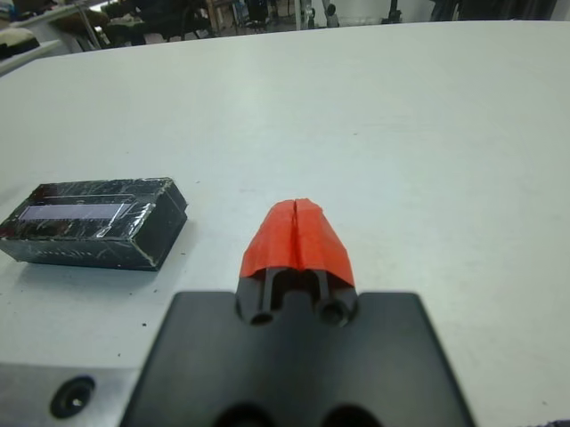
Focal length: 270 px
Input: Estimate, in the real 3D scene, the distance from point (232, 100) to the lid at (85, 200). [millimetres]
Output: about 221 millimetres
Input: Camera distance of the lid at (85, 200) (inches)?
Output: about 6.5 inches
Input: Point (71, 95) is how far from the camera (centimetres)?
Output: about 41.3 centimetres
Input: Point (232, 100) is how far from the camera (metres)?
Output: about 0.326 metres
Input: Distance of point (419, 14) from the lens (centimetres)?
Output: about 249.1 centimetres
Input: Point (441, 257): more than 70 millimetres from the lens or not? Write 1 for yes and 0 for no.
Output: 1
